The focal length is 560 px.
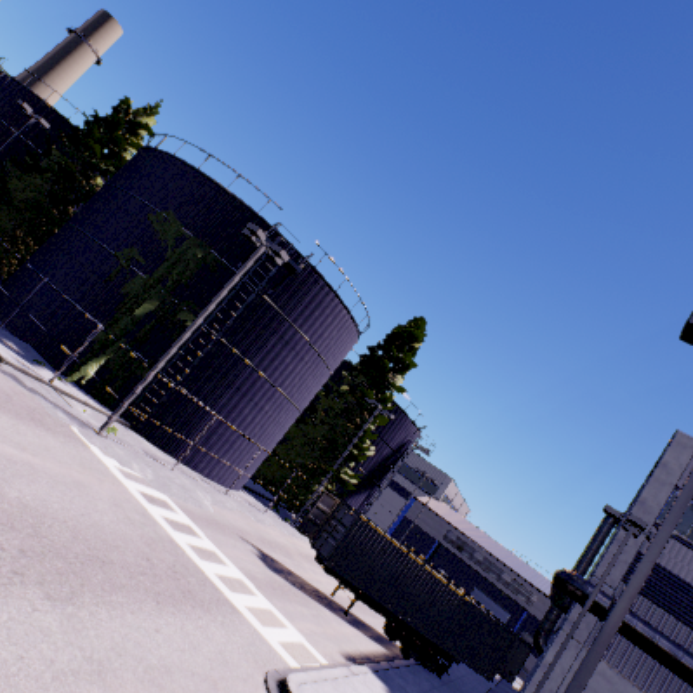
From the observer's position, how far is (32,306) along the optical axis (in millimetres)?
27810

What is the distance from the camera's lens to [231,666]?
1189 cm

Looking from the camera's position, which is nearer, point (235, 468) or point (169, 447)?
point (169, 447)

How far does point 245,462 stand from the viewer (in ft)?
106

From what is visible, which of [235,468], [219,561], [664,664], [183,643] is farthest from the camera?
[235,468]

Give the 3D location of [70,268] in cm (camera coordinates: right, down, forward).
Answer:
(-1403, -400, 2829)

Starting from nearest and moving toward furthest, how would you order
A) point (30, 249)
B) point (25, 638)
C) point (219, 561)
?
1. point (25, 638)
2. point (219, 561)
3. point (30, 249)

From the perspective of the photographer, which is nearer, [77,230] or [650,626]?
[650,626]

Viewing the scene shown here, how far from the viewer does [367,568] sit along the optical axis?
24.1 meters

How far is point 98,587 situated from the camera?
1075 centimetres

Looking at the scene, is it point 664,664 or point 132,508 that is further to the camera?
point 664,664

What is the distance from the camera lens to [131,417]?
27.0 meters

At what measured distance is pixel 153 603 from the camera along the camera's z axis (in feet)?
39.0

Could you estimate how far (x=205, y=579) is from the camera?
15677mm

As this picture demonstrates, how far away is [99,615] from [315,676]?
639 centimetres

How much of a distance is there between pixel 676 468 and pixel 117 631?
23234 mm

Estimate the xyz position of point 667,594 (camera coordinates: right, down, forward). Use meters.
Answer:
(12.88, 9.92, 22.47)

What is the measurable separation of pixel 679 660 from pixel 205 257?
1022 inches

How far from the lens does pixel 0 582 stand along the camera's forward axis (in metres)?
8.67

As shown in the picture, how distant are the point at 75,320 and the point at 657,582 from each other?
2829cm

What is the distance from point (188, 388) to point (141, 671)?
63.9ft

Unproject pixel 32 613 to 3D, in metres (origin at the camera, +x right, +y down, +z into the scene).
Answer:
(-4.72, 4.00, 8.54)

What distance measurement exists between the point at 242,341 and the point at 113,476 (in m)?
11.7
